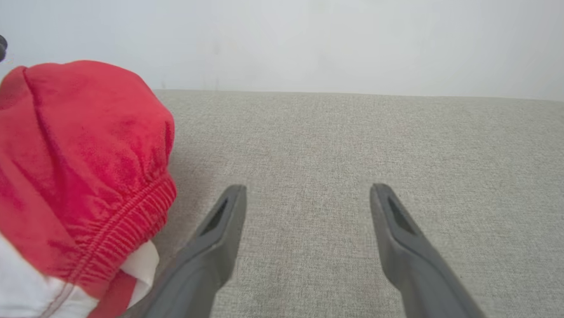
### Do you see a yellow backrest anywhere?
no

### Tell me how far into the scene the garment at pixel column 58, row 186 sits, measured from the camera. Tell me briefly.
Roughly 5.7 in from the viewpoint.

